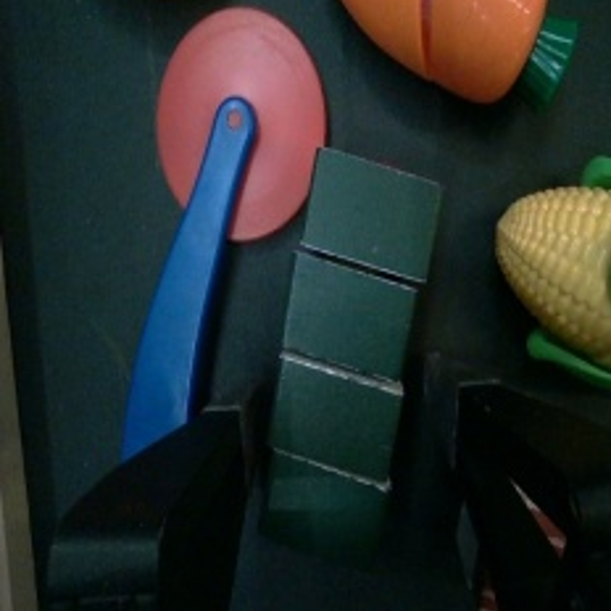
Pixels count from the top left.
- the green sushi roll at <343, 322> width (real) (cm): 3.4
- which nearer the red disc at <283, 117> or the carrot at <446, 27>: carrot
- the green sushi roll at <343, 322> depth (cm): 11.6
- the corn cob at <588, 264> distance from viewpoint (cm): 11.0
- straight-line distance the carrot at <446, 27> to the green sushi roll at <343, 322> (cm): 6.9
